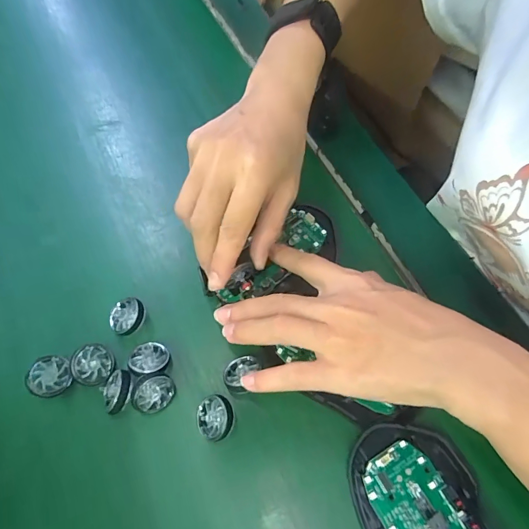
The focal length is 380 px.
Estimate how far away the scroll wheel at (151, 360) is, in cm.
24.7
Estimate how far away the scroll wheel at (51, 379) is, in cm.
24.2
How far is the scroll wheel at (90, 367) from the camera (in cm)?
24.4
